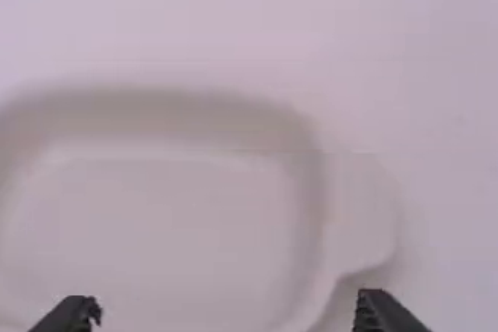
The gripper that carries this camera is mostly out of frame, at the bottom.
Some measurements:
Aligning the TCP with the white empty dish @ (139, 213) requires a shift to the left.
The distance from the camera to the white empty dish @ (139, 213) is three hundred eleven millimetres.
